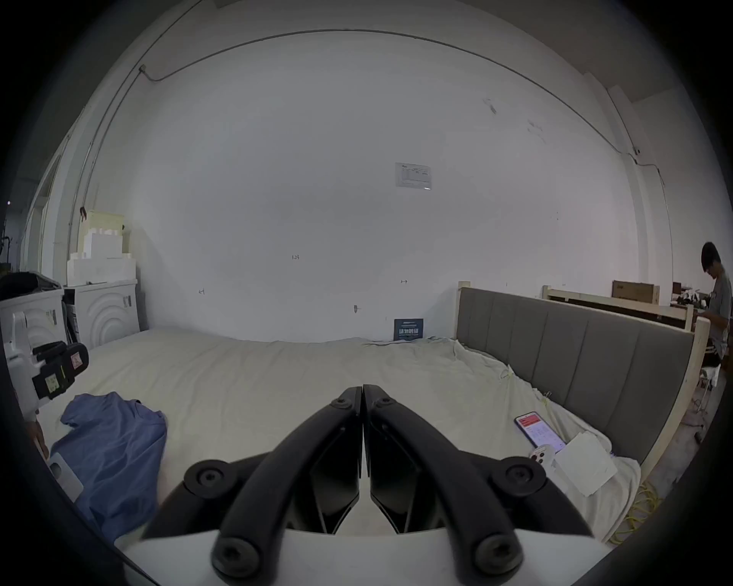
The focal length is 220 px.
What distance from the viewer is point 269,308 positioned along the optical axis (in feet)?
3.793

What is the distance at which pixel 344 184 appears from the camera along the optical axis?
44.30 inches

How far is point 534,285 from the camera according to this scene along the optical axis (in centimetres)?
129.6

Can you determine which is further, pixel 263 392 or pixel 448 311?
pixel 448 311

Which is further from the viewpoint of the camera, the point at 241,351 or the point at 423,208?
the point at 423,208

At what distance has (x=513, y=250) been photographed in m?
1.253

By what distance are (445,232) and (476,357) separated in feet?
2.441

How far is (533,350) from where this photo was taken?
0.555m

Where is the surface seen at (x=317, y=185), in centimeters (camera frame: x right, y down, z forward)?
(-28.2, -61.0, 111.3)

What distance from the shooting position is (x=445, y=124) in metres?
1.124

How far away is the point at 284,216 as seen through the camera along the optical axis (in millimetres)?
1116

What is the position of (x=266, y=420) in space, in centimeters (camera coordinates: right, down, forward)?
(-25.7, 32.5, 45.6)

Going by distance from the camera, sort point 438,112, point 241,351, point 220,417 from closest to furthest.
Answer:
1. point 220,417
2. point 241,351
3. point 438,112

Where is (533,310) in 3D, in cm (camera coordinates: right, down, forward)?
(54.9, 5.5, 58.0)

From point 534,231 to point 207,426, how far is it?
6.619 feet

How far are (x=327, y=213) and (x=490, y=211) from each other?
40.66 inches

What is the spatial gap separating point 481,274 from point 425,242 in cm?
42.5

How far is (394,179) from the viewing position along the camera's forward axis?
114.5 cm

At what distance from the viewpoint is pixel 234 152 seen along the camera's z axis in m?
1.032

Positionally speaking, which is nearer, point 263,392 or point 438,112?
point 263,392

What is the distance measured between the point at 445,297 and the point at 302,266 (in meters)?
0.847

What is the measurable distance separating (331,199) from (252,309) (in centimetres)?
77.8

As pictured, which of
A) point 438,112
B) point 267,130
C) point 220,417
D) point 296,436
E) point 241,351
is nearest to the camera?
point 296,436
